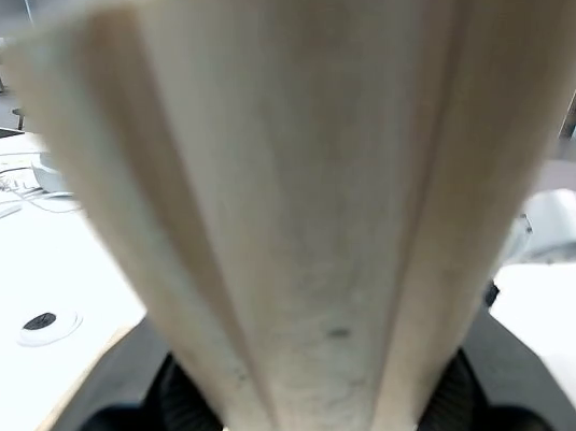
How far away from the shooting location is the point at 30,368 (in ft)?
0.946

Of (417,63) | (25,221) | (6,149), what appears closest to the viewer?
(417,63)

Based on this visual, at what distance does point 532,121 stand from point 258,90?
32 mm

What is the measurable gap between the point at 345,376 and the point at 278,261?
2.8 centimetres

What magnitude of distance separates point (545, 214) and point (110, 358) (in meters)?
0.313

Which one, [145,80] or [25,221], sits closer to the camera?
[145,80]

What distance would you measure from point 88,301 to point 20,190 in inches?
16.40

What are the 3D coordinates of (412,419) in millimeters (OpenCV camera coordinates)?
(27, 44, 65)

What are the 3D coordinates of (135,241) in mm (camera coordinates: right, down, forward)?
(-21, 4, 47)

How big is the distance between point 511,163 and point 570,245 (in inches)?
11.53

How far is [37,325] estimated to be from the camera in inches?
13.11

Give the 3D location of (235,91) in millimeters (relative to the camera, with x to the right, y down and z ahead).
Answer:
(-6, -13, 37)

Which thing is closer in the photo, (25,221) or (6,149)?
(25,221)

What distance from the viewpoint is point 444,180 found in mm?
41

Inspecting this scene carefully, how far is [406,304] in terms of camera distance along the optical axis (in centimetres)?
5.0

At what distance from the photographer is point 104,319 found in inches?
13.41

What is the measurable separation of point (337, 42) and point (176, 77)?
0.018 m

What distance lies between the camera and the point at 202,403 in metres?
0.066

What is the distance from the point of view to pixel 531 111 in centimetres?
3.7

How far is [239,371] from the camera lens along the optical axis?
0.059 metres

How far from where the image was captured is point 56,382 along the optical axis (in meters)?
0.275

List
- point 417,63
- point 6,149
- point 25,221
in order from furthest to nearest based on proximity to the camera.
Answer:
1. point 6,149
2. point 25,221
3. point 417,63

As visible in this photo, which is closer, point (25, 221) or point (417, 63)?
point (417, 63)
